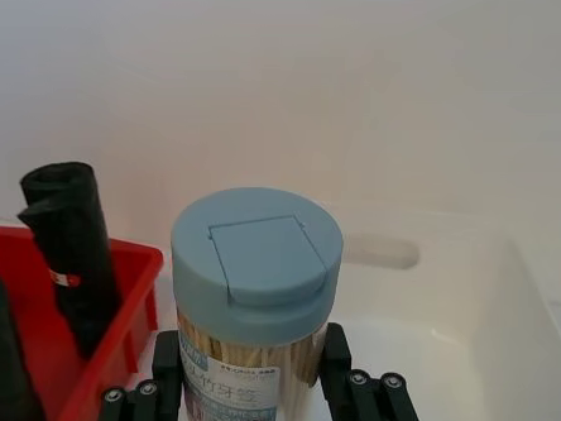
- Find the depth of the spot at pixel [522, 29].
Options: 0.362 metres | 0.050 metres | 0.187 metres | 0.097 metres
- 0.362 metres
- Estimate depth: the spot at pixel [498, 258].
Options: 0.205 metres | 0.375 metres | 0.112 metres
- 0.375 metres
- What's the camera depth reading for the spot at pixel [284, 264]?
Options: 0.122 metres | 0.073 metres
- 0.122 metres
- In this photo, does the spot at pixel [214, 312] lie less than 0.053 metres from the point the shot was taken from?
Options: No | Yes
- No
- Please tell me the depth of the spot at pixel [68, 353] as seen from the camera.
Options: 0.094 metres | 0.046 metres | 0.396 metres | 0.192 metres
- 0.396 metres
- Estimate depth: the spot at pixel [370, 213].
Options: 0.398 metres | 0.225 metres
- 0.398 metres
